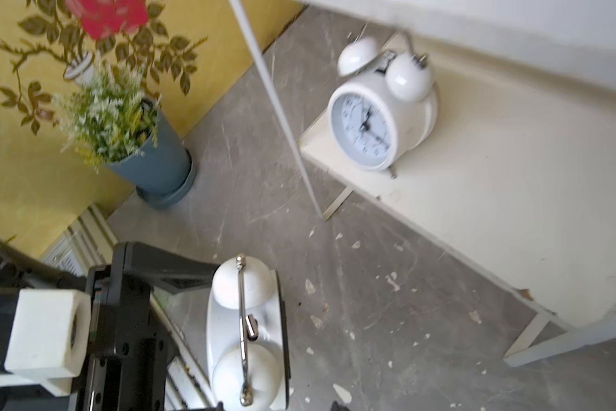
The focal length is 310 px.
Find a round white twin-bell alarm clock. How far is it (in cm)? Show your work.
Position in the image: (384, 105)
Endpoints: (332, 95), (436, 119)
Size in pixels = sqrt((436 - 332)**2 + (119 - 95)**2) = 107 px
Real size ~ 8.6 cm
Depth = focal length * real size / size in pixels = 310 * 8.6 / 107 = 24.9 cm
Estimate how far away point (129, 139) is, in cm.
50.5
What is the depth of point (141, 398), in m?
0.192
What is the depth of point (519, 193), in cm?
25.5
